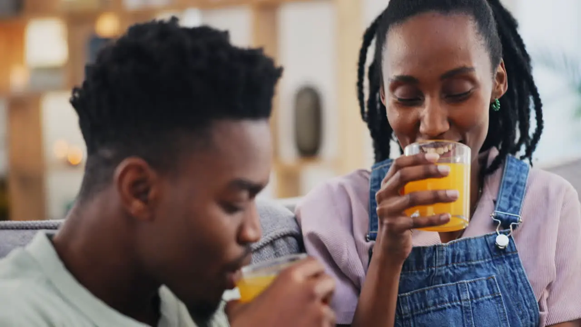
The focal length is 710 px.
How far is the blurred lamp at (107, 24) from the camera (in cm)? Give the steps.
Edges: (95, 24), (120, 24)
True span ≈ 16.4 cm
Span in pixels = 120 - 95 = 25 px
Depth = focal length * true span / span in pixels = 710 * 16.4 / 25 = 465.8 cm
